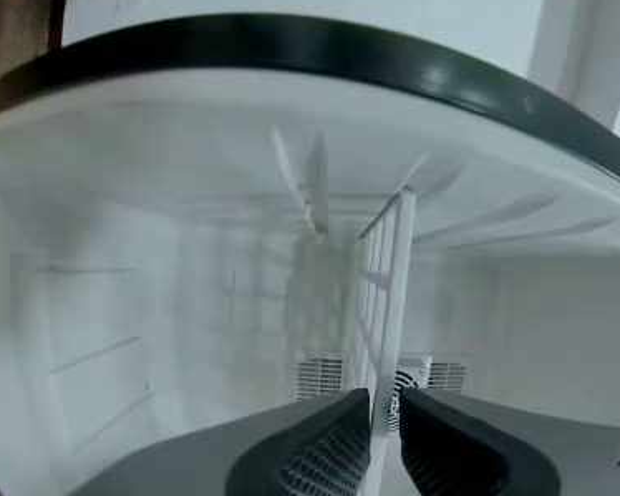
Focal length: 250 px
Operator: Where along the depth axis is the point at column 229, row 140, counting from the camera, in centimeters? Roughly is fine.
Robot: Roughly 8 centimeters.
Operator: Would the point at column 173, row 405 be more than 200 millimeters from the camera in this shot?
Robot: Yep.
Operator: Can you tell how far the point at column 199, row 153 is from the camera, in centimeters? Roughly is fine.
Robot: It's about 9 centimeters away.
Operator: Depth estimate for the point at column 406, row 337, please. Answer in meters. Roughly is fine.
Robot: The point at column 406, row 337 sits about 0.24 meters away.
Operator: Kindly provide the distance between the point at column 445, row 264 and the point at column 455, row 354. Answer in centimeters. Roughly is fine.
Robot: Close to 11 centimeters.
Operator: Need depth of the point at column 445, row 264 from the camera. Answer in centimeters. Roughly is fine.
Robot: Depth: 24 centimeters.
